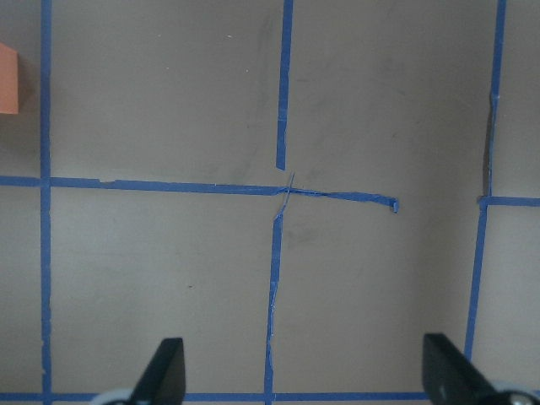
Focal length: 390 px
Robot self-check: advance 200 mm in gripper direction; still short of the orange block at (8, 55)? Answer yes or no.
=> yes
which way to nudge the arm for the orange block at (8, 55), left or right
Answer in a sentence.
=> For alignment with the orange block at (8, 55), the direction of travel is left.
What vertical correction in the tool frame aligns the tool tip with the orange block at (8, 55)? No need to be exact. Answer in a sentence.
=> Viewed through the wrist-mounted camera, the orange block at (8, 55) is displaced vertically from the gripper's boresight by 179 mm up.
